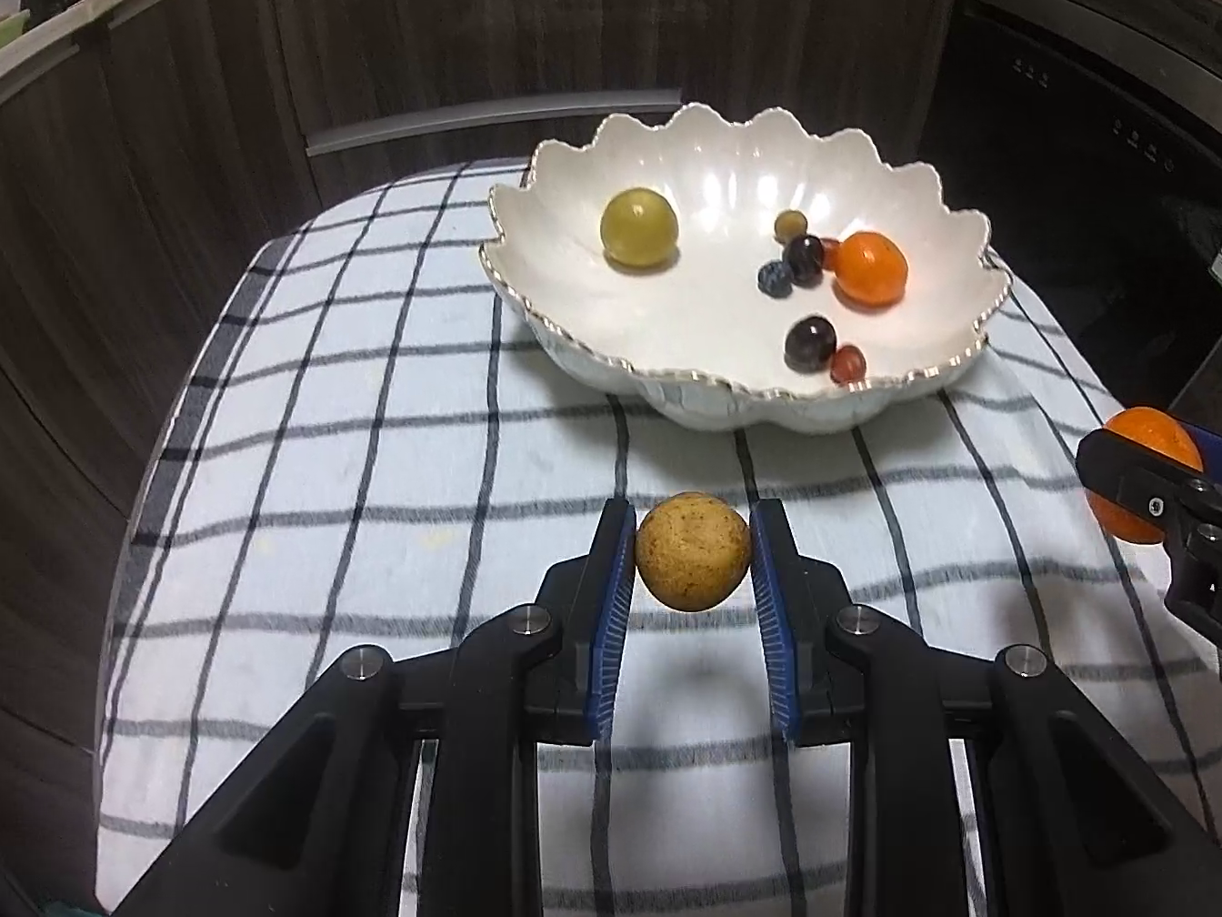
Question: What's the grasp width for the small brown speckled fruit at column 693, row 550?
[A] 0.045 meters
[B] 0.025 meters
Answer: [B]

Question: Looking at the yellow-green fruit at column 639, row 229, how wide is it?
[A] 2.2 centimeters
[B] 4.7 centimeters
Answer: [B]

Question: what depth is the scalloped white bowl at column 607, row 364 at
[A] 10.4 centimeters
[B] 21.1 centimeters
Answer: [B]

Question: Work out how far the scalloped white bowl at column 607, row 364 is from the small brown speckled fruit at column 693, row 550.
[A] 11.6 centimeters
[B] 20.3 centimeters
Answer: [A]

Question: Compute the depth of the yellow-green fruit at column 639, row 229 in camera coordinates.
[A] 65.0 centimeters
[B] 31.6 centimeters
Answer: [B]

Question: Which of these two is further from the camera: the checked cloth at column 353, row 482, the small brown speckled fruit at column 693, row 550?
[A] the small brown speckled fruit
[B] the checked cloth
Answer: [B]

